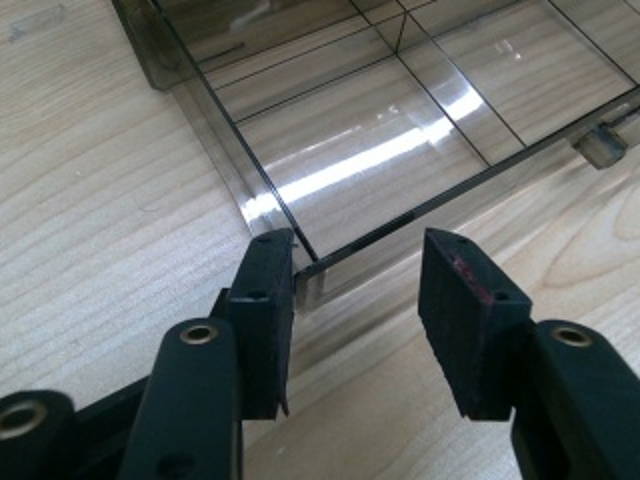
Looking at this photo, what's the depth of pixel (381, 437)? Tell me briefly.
Roughly 16.7 cm from the viewpoint.
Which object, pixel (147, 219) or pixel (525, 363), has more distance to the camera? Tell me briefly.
I'd go with pixel (147, 219).
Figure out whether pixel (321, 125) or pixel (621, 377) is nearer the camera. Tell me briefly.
Pixel (621, 377).
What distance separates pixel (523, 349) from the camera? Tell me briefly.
Close to 7.7 cm.
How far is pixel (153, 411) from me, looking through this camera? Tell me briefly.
I'd estimate 5.5 cm.
